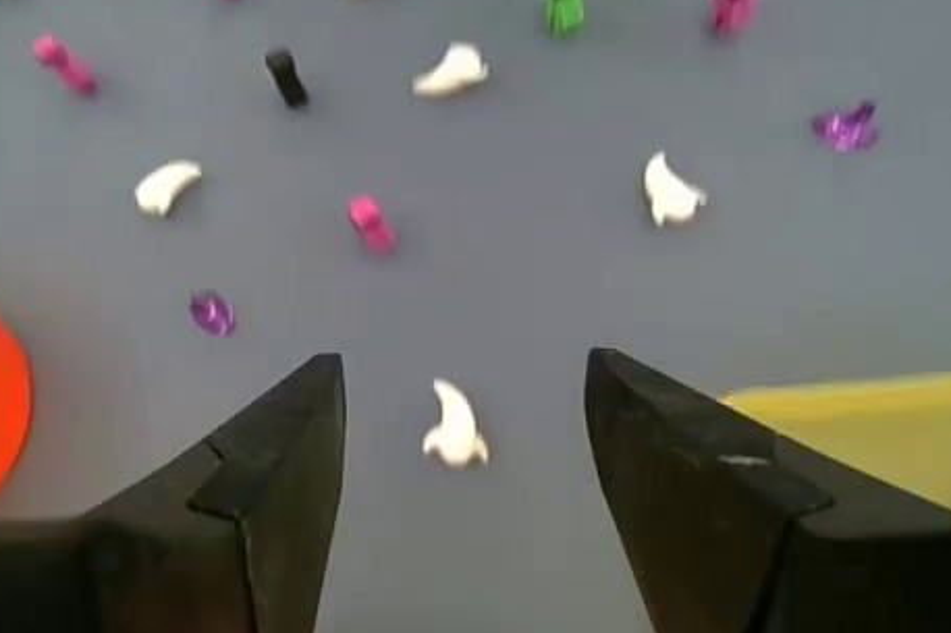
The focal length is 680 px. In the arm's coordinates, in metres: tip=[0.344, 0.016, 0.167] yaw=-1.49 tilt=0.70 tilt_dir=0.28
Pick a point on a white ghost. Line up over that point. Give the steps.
White ghost: pixel (451, 424)
Spot straight below the gripper: (496, 461)
Offset right in the image ≈ -0.016 m
Offset up in the image ≈ 0.013 m
Image right, in the arm's axes = (cos(yaw), sin(yaw)) = (cos(-1.49), sin(-1.49)) = (0.081, -0.997)
Image up, in the arm's axes = (-sin(yaw), cos(yaw)) = (0.997, 0.081)
Move = offset right × image right + offset up × image up = -0.016 × (0.081, -0.997) + 0.013 × (0.997, 0.081) = (0.012, 0.017) m
Target = tip + move = (0.344, 0.016) + (0.012, 0.017) = (0.356, 0.033) m
Length of the move = √(0.012² + 0.017²) = 0.021 m
Lined up before the move (within 0.02 m)? 0.021 ≥ 0.02, so no
